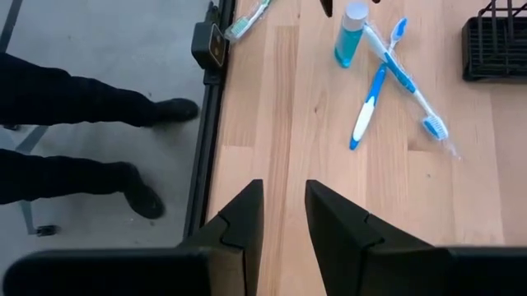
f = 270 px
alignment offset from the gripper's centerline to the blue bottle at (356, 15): right 8 centimetres, up 9 centimetres
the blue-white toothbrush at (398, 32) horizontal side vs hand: right
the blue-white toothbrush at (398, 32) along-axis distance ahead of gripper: 28 centimetres
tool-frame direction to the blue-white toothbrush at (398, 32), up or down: up
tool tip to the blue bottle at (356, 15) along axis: 20 centimetres
